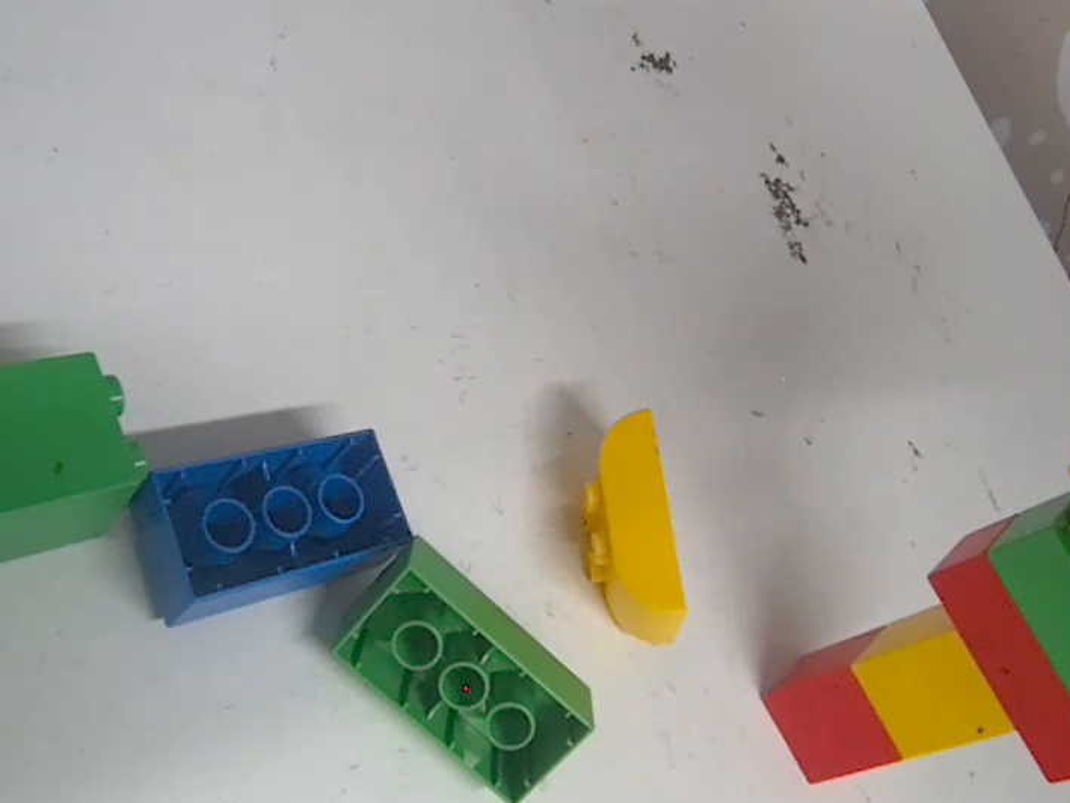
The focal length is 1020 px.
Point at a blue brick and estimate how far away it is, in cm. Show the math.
Pixel: (257, 524)
Edges: (140, 556), (391, 484)
Size in the image = √((391 - 140)² + (556 - 484)²) = 261 px
Real size ≈ 6.8 cm
Distance from the camera = focal length × real size / size in the image = 1020 × 6.8 / 261 = 26.6 cm
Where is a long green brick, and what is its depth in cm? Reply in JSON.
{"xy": [1051, 562], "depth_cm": 27.2}
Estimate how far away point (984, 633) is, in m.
0.29
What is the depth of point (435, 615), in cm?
25.7
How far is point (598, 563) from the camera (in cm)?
31.6
